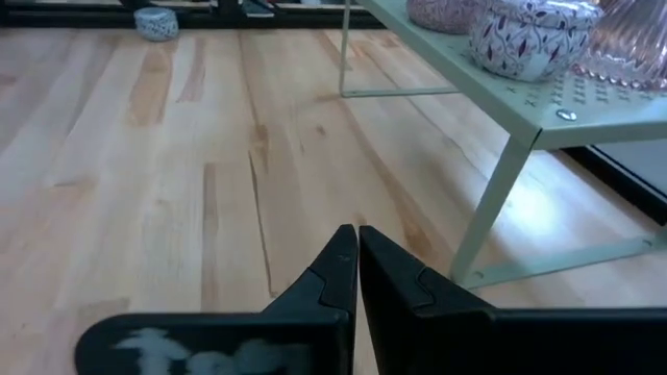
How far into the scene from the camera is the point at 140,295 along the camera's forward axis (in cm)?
21.9

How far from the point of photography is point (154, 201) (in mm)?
282

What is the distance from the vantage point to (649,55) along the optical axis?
0.657 ft

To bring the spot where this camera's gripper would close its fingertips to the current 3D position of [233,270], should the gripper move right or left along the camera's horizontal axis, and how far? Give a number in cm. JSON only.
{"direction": "left", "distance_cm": 8.0}

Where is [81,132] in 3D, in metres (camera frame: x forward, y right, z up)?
(0.345, -0.257, 0.055)

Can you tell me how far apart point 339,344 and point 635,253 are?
36.5 centimetres

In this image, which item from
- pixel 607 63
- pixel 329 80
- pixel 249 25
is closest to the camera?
pixel 607 63

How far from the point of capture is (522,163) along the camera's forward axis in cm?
17.1

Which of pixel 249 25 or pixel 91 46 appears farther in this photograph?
pixel 249 25

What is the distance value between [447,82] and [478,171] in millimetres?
220

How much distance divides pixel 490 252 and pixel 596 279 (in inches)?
3.24

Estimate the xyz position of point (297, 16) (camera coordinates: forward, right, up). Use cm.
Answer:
(65.5, -6.6, 33.0)

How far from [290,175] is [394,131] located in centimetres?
14.6

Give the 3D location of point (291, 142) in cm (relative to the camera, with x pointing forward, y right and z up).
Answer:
(36.4, -4.3, 4.7)

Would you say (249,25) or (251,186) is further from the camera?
(249,25)

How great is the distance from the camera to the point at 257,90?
0.45m

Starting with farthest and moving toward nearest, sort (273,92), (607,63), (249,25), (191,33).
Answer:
1. (249,25)
2. (191,33)
3. (273,92)
4. (607,63)

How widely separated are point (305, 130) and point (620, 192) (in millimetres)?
338

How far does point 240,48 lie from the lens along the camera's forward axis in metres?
0.55

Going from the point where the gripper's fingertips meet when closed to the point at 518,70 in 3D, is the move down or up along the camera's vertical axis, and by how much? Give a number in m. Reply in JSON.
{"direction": "up", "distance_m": 0.082}

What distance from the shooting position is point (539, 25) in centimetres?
16.8

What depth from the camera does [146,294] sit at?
22.0 centimetres

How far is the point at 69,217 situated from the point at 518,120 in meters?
0.32

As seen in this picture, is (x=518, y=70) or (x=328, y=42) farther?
(x=328, y=42)

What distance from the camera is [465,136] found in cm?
40.5

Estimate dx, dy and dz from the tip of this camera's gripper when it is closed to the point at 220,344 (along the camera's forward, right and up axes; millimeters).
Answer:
(-76, -22, 3)

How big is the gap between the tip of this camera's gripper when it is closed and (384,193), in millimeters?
210
